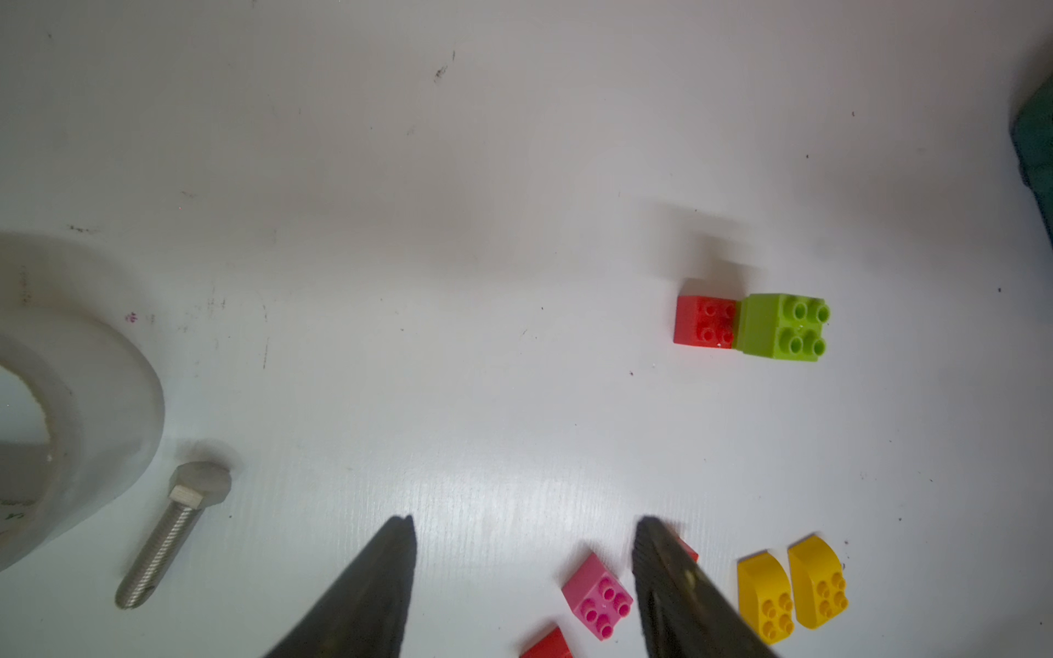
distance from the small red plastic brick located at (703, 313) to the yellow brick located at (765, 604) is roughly 21 centimetres
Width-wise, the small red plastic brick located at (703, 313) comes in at 4 centimetres.
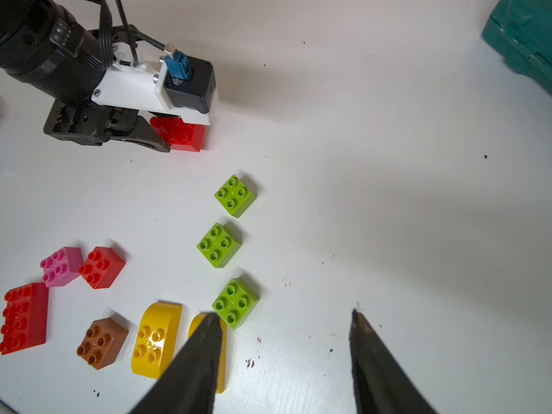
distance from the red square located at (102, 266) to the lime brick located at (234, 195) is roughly 16 centimetres
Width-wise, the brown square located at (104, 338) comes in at 4 centimetres.
